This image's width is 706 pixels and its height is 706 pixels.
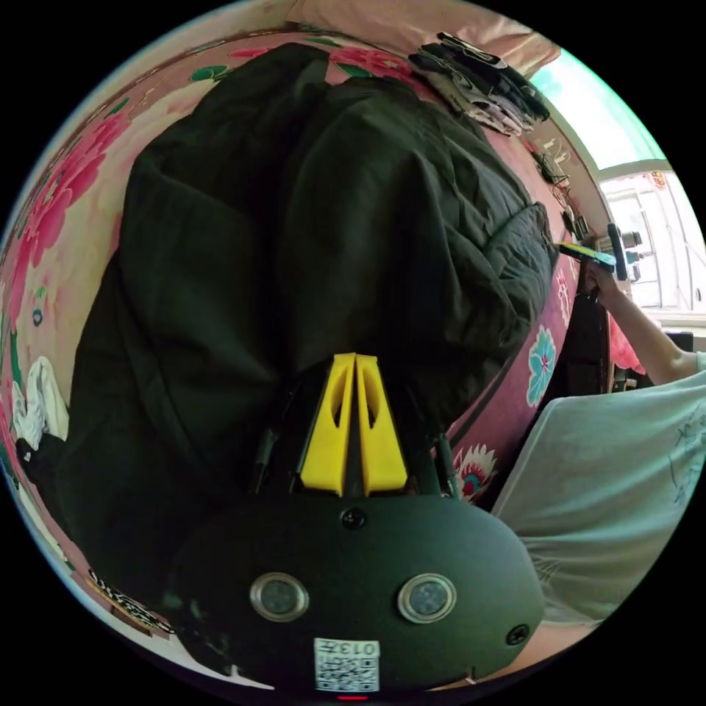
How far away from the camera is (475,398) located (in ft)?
0.697

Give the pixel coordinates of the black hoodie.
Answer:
(309, 243)

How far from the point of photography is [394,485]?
6.3 cm

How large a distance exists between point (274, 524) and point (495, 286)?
0.233 meters

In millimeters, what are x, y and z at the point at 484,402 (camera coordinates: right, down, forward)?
(183, 62, 264)

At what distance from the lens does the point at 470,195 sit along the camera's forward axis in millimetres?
228

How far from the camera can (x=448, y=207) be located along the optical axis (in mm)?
202

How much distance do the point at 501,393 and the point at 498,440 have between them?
0.090 m

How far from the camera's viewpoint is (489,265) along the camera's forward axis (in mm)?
176

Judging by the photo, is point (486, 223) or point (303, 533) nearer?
point (303, 533)

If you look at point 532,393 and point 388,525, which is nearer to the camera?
point 388,525

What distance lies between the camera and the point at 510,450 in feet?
1.048

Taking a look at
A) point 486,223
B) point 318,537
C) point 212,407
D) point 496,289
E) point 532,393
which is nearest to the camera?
point 318,537

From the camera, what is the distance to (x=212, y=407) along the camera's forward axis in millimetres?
116

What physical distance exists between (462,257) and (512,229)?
0.212 m

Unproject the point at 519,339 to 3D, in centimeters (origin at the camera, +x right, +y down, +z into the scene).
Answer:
(19.0, -2.4, 19.9)

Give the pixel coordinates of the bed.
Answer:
[66, 191]

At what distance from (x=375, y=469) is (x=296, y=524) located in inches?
1.28

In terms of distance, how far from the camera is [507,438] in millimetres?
309
